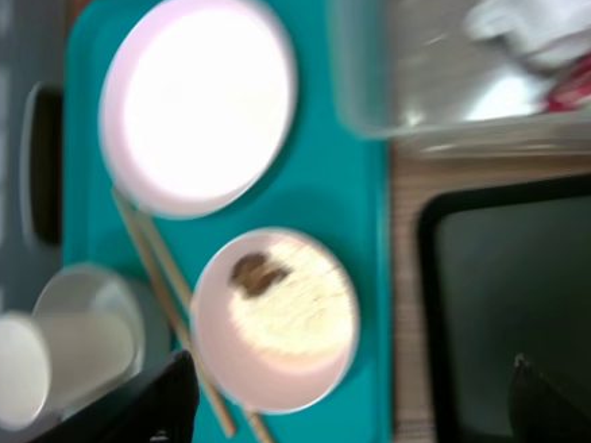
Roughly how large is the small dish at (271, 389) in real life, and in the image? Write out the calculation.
Physical size ~ 12.4 cm
Opposite edges: (222, 247), (329, 392)
Size in pixels = sqrt((329 - 222)**2 + (392 - 247)**2) = 180 px
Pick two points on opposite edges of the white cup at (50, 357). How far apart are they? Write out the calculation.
Physical size ~ 7.2 cm
Opposite edges: (30, 316), (73, 403)
Size in pixels = sqrt((73 - 30)**2 + (403 - 316)**2) = 97 px
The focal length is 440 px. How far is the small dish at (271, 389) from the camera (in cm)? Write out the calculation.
Depth = focal length * physical size / size in pixels = 440 * 12.4 / 180 = 30.3 cm
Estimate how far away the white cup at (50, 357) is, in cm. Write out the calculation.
Depth = focal length * physical size / size in pixels = 440 * 7.2 / 97 = 32.7 cm
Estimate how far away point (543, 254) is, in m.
0.282
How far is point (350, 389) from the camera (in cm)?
32.1
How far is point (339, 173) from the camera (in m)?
0.331
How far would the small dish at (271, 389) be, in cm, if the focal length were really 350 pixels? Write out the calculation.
Depth = focal length * physical size / size in pixels = 350 * 12.4 / 180 = 24.1 cm
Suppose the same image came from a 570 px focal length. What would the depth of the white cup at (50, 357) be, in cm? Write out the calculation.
Depth = focal length * physical size / size in pixels = 570 * 7.2 / 97 = 42.3 cm
